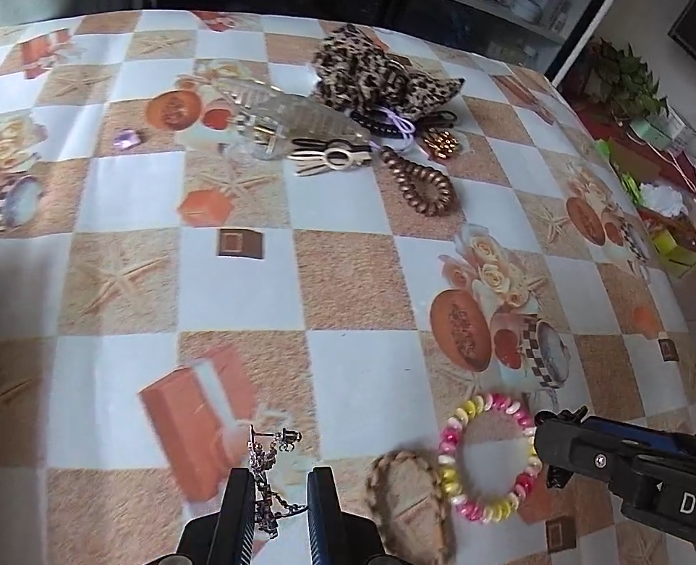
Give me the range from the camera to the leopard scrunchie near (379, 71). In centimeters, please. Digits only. 31.2
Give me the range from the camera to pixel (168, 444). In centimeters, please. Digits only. 17.4
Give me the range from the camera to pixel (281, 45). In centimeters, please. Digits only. 38.7
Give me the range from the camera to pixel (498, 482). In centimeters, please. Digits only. 21.2
